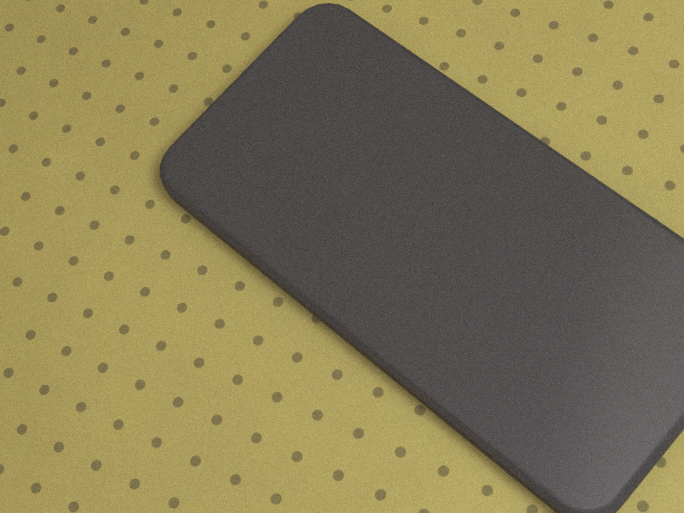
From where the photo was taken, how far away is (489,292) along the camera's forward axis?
290mm

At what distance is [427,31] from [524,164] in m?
0.05

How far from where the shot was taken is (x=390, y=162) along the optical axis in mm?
307

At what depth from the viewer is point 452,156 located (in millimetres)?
305

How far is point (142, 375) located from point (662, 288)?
0.13 m

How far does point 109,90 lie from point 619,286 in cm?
14.9

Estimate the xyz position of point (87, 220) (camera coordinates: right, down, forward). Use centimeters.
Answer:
(-6.7, -1.0, 32.2)

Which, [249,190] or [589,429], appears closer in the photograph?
[589,429]

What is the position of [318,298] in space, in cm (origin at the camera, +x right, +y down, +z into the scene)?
(-0.6, 1.0, 29.6)

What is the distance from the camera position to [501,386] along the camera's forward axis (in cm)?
28.1

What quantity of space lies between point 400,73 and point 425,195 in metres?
0.04

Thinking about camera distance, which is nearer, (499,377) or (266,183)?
(499,377)

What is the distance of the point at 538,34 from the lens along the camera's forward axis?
0.33m

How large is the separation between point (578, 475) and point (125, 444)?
0.11 meters

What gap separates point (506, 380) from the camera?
0.923ft

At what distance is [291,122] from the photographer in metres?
0.32

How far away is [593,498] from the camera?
269 millimetres

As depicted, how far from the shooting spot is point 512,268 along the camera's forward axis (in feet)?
0.96

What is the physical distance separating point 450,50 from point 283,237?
0.232ft

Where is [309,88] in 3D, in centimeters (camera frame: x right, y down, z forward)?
(-0.8, -4.4, 31.8)
